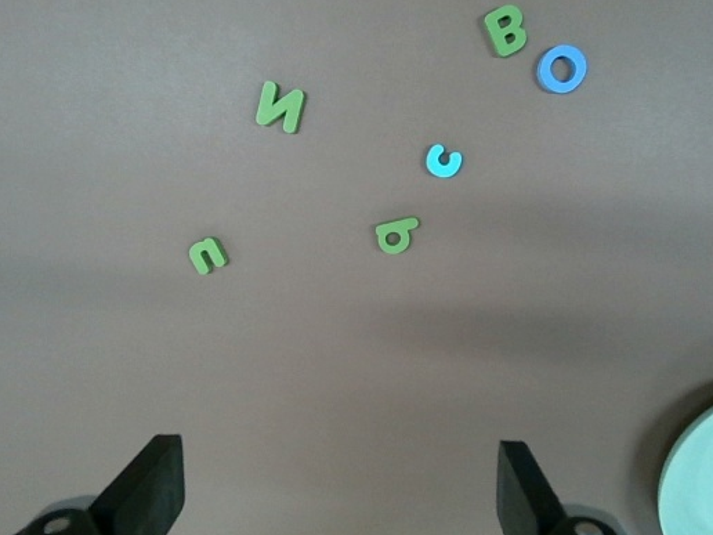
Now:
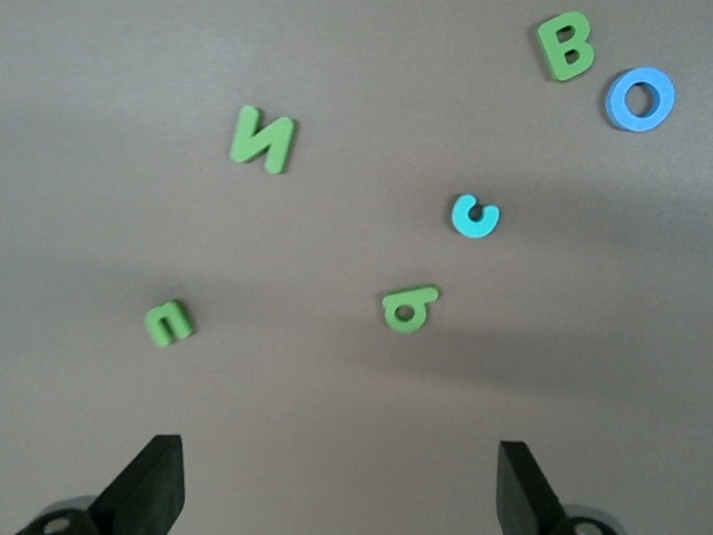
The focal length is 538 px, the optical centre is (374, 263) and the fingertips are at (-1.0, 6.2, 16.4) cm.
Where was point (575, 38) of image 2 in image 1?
[512, 24]
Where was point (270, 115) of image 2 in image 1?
[285, 88]
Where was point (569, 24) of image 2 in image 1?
[507, 14]
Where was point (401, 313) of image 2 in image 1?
[390, 238]
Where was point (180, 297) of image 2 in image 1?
[217, 234]
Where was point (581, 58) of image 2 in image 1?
[516, 39]
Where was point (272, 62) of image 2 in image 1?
[286, 48]
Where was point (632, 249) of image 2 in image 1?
[563, 184]
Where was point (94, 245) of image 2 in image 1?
[147, 195]
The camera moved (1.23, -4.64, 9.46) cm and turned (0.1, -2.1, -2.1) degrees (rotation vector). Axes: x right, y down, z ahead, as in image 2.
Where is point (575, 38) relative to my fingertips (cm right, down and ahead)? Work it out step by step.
Same point in image 1: (512, 24)
Lens distortion: small
With the camera's turn undone = (512, 24) rotated by (-0.1, 2.1, 2.1) degrees = (542, 28)
Disparity in x = 542 - 575 = -33 px
Pixels from centre = 542 - 374 = 168 px
Depth = (focal length × move right - pixels from centre × move ahead) / disparity = (538 × 1.23 - 168 × 9.46) / (-33) = (661.74 - 1589.28) / (-33) = -927.54 / (-33) = 28.1 cm
Right of the camera ≈ 10.6 cm
Down from the camera ≈ -11.9 cm
From the fingertips = (right, down, depth) - fingertips = (10.6, -11.9, 28.1) - (-1.0, 6.2, 16.4) = (11.6, -18.1, 11.7) cm
If I closed now, would that point be between the fingertips? no
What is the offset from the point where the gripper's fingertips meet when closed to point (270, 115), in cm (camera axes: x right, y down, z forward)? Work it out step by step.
Same point in image 1: (285, 88)
Lens distortion: small
With the camera's turn undone = (285, 88) rotated by (-0.1, 2.1, 2.1) degrees = (312, 87)
Disparity in x = 312 - 270 = 42 px
Pixels from centre = 312 - 374 = -62 px
Depth = (focal length × move right - pixels from centre × move ahead) / disparity = (538 × 1.23 - (-62) × 9.46) / 42 = (661.74 - (-586.52)) / 42 = 1248.26 / 42 = 29.7 cm
Right of the camera = (x - centre x) × depth / focal length = (270 - 374) × 29.7 / 538 = -5.7 cm
Down from the camera = (y - centre y) × depth / focal length = (115 - 263) × 29.7 / 538 = -8.2 cm
From the fingertips = (right, down, depth) - fingertips = (-5.7, -8.2, 29.7) - (-1.0, 6.2, 16.4) = (-4.7, -14.4, 13.3) cm
If I closed now, would that point be between the fingertips? no
